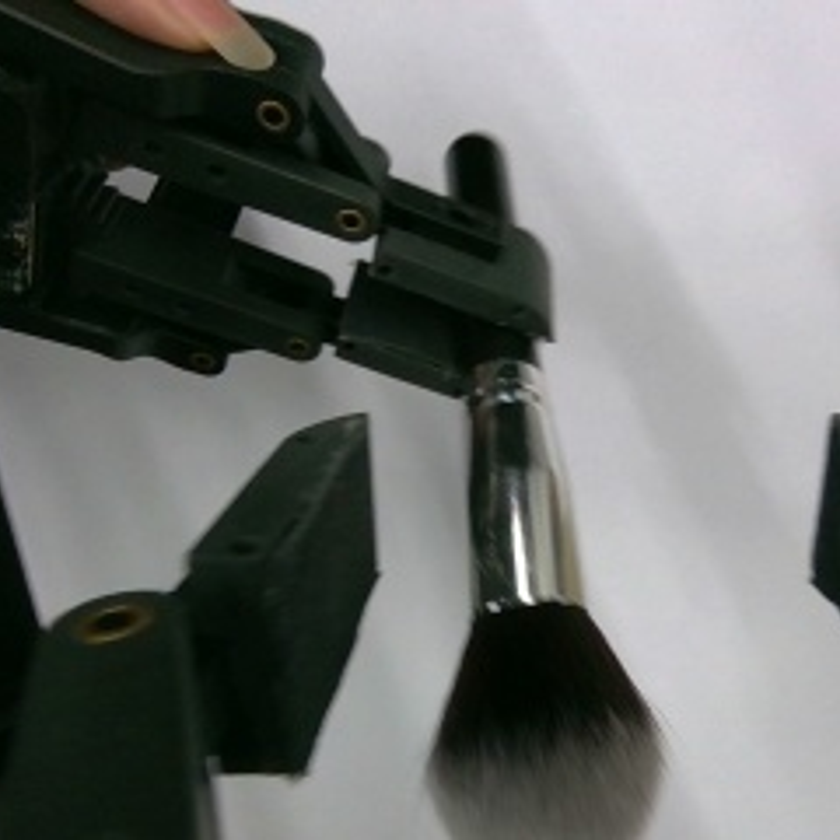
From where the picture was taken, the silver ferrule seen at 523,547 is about 13 cm away.
